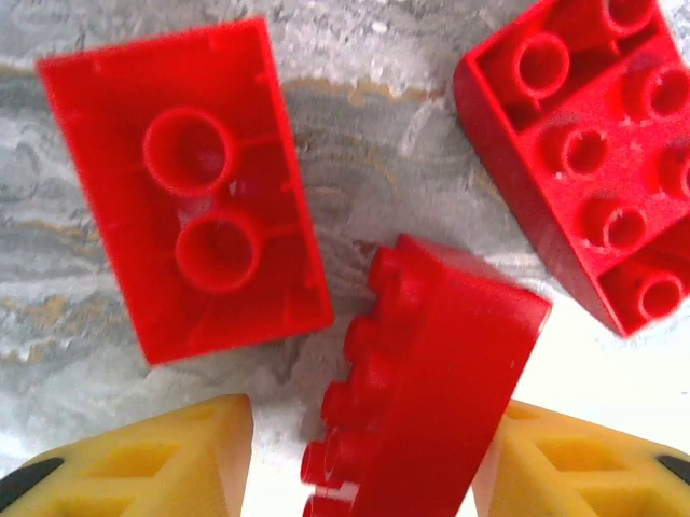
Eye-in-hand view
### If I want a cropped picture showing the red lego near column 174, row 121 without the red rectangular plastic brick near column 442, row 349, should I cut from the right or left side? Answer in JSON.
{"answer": "right"}

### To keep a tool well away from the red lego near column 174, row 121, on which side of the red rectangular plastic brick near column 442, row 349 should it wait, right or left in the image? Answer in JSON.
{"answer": "right"}

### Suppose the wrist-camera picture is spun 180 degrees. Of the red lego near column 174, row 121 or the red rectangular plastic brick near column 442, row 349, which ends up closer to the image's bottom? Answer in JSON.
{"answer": "the red lego"}

